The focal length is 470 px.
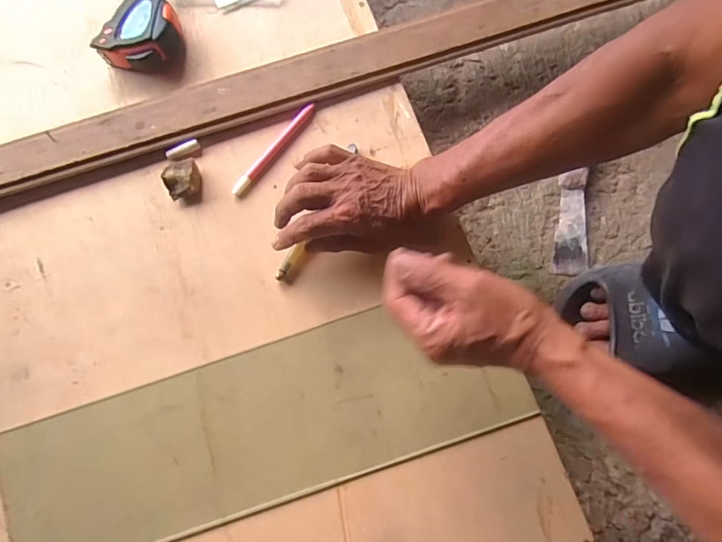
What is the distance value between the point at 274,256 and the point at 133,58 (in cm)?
26.4

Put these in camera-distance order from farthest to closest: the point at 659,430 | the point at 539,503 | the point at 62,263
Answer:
the point at 62,263, the point at 539,503, the point at 659,430

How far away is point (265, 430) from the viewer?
1.523 feet

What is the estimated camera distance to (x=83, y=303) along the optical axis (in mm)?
492

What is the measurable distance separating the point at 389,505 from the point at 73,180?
0.466 metres

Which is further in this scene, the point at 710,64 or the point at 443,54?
the point at 443,54

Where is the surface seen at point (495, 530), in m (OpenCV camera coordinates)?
(0.125, 0.240, 0.440)

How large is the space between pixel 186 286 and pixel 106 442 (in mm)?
168

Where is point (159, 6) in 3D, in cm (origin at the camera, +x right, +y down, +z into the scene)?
(-21.7, -28.4, 50.9)

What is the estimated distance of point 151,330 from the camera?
0.483m

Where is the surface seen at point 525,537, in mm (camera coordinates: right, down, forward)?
(151, 245, 437)

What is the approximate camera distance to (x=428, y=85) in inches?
22.32

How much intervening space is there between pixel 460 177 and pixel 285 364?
246 millimetres

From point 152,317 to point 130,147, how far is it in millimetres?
183

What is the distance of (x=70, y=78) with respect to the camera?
536mm

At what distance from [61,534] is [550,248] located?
0.576 m

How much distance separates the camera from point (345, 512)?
0.448 metres

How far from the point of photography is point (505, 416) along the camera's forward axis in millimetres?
456

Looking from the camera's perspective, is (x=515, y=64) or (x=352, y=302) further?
(x=515, y=64)

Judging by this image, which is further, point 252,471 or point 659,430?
point 252,471

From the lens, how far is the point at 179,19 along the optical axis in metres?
0.530

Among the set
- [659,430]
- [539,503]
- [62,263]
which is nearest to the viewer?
[659,430]

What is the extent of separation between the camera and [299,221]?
43.4 cm
